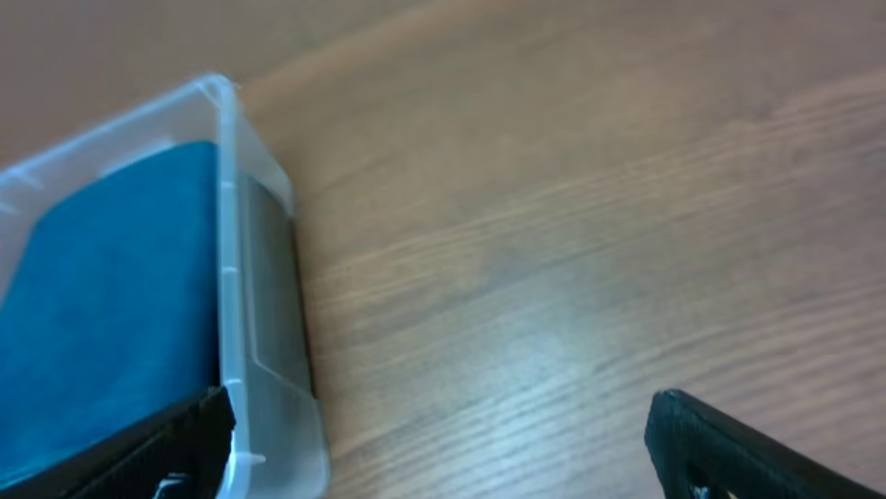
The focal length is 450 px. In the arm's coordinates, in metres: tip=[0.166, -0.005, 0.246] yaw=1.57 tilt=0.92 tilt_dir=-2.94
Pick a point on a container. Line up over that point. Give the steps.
Container: pixel (278, 459)
Going straight down, the gripper lands at: (533, 457)
Gap right in the image ~ -0.157 m
Gap up in the image ~ -0.004 m
Image right, in the arm's axes = (cos(yaw), sin(yaw)) = (cos(1.57), sin(1.57)) = (0.001, 1.000)
Image up, in the arm's axes = (-sin(yaw), cos(yaw)) = (-1.000, 0.001)
Move = gap right * image right + gap up * image up = -0.157 * (0.001, 1.000) + (-0.004) * (-1.000, 0.001) = (0.004, -0.157) m
Goal = tip + move = (0.166, -0.005) + (0.004, -0.157) = (0.170, -0.162) m
Distance to move = sqrt(0.004**2 + (-0.157)**2) = 0.157 m
Lined up to begin with (within 0.02 m)? 0.157 >= 0.02, so no
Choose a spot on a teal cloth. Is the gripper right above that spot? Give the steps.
Teal cloth: pixel (108, 327)
Going straight down, the gripper lands at: (533, 457)
Gap right in the image ~ -0.280 m
Gap up in the image ~ 0.079 m
Image right, in the arm's axes = (cos(yaw), sin(yaw)) = (cos(1.57), sin(1.57)) = (0.001, 1.000)
Image up, in the arm's axes = (-sin(yaw), cos(yaw)) = (-1.000, 0.001)
Move = gap right * image right + gap up * image up = -0.280 * (0.001, 1.000) + 0.079 * (-1.000, 0.001) = (-0.079, -0.280) m
Goal = tip + move = (0.166, -0.005) + (-0.079, -0.280) = (0.087, -0.285) m
Distance to move = sqrt((-0.079)**2 + (-0.280)**2) = 0.291 m
Lined up (within 0.02 m)? 0.291 >= 0.02, so no
